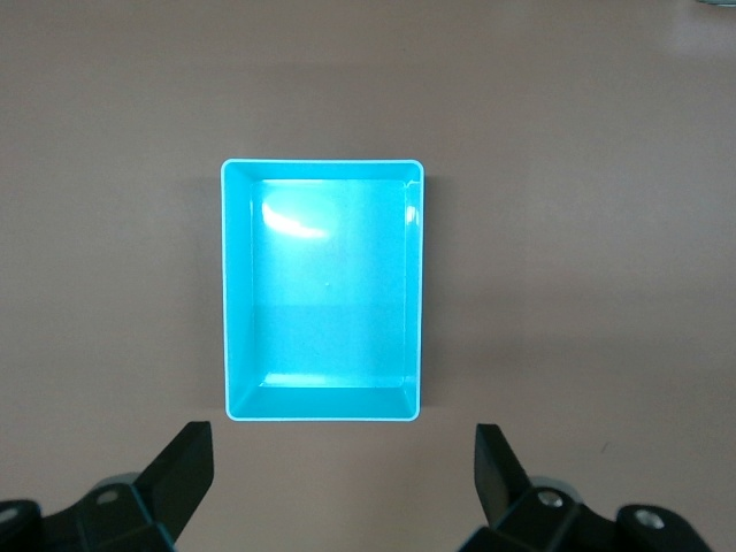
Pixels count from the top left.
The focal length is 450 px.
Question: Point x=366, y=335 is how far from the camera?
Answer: 65 centimetres.

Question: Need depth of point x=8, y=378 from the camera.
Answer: 64 centimetres.

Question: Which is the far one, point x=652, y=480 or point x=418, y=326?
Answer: Point x=652, y=480.

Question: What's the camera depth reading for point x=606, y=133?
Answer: 63 centimetres.

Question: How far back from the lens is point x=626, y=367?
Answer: 66 centimetres.

